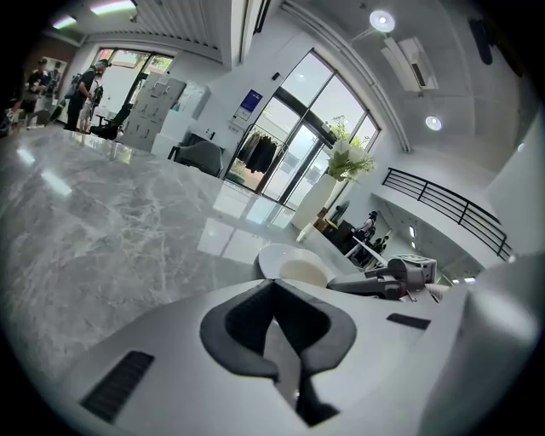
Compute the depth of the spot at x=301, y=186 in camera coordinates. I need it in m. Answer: 3.772 m
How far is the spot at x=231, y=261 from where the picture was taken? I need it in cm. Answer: 17.0 cm
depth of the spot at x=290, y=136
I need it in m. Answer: 2.968 m
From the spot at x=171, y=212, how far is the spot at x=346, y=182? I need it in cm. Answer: 484.3 cm
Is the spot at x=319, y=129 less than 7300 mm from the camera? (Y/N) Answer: Y
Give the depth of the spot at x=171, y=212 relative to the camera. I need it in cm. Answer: 17.6 cm
